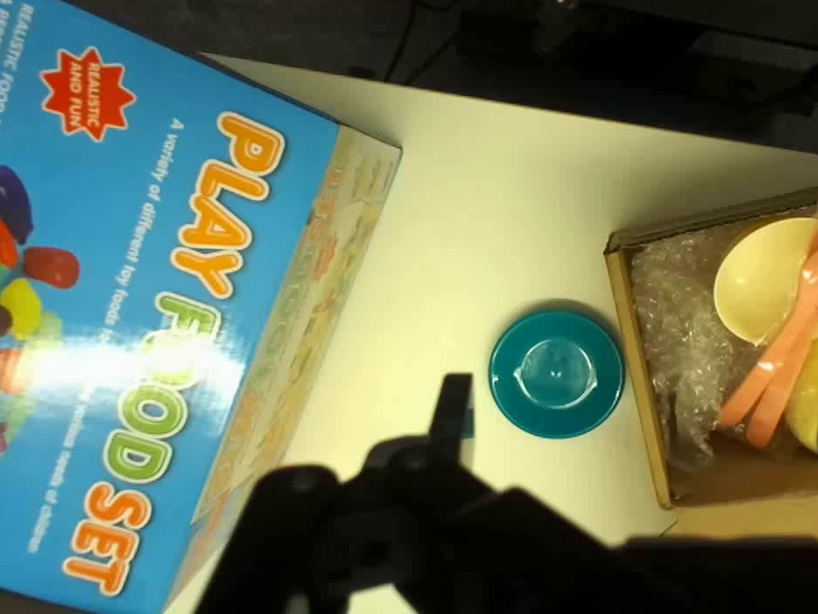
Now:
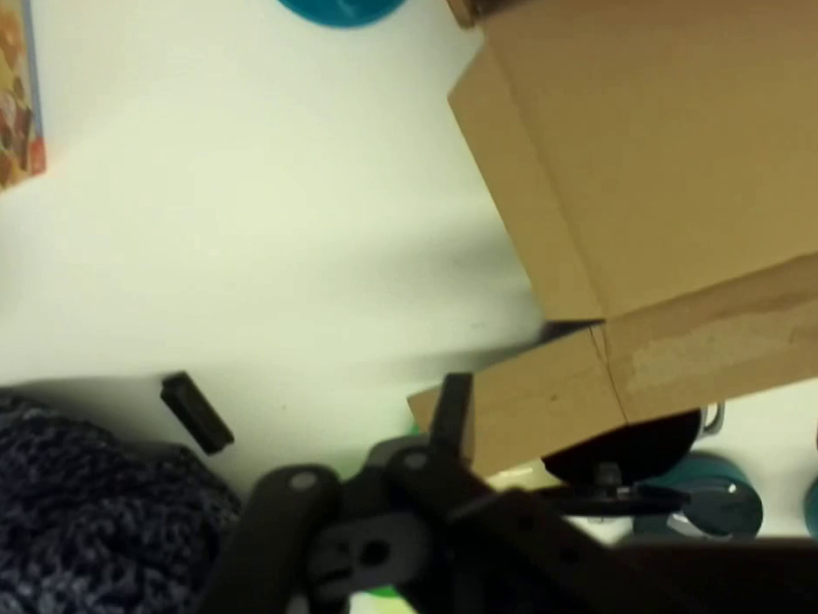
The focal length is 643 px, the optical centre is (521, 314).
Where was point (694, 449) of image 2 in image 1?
out of view
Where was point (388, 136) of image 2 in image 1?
hidden
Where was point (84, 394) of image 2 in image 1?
out of view
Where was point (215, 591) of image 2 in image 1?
on the gripper
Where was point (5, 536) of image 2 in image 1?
out of view
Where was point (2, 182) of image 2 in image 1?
hidden
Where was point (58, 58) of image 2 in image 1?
[320, 416]
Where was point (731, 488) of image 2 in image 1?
out of view
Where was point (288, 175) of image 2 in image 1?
hidden
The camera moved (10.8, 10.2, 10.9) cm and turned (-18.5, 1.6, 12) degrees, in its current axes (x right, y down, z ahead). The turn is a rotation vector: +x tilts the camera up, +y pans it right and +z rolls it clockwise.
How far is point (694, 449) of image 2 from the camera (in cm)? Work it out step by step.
Match in image 1: out of view, so can't triangulate
Depth by eye ≈ 56.3 cm
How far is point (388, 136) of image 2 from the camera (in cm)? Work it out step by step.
Match in image 1: hidden, so can't triangulate
Depth by eye ≈ 41.4 cm
